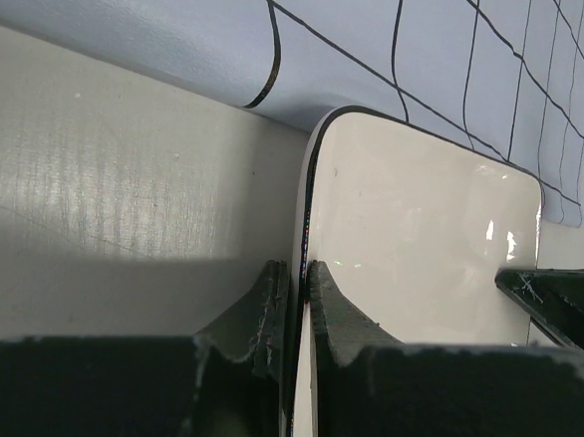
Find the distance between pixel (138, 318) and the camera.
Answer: 11.8cm
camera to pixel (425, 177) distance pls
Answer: 20.0cm
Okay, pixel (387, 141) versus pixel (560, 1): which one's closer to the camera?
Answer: Pixel (387, 141)
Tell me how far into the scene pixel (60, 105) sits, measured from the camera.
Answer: 9.9cm
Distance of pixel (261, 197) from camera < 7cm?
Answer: No
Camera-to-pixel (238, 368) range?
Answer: 4.7cm
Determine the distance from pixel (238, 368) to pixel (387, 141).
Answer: 14.7cm
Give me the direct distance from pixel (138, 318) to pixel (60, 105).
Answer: 6.3cm
